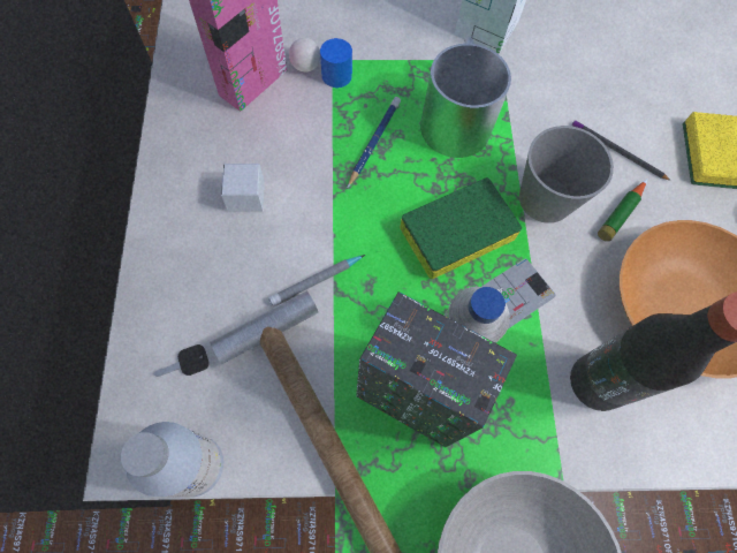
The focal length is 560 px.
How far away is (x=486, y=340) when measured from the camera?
1.383 ft

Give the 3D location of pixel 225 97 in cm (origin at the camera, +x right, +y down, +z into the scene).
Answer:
(-17.6, -22.0, 68.8)

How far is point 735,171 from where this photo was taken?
2.153 feet

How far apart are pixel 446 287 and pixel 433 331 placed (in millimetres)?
197

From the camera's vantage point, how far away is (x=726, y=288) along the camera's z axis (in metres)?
0.619

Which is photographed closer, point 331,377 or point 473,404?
point 473,404

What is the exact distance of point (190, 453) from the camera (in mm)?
438

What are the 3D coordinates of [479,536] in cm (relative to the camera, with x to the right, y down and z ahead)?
(10.3, 24.0, 51.9)

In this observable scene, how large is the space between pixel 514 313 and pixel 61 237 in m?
0.595

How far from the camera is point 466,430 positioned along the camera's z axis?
43.3 cm

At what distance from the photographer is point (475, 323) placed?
1.633 feet

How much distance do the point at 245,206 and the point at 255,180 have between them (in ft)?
0.115

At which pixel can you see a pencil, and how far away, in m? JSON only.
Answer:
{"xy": [374, 139], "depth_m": 0.672}

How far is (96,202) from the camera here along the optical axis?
856 mm

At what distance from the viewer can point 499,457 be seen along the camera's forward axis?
0.550 metres

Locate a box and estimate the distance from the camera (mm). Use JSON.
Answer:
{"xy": [432, 372], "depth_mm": 411}

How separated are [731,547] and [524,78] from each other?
1.145 metres

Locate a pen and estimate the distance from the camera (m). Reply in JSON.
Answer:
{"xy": [312, 280], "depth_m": 0.601}

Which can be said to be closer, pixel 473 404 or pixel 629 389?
pixel 473 404

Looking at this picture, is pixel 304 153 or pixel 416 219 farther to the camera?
pixel 304 153

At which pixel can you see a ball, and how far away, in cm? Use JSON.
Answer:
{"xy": [304, 54], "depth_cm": 68.3}
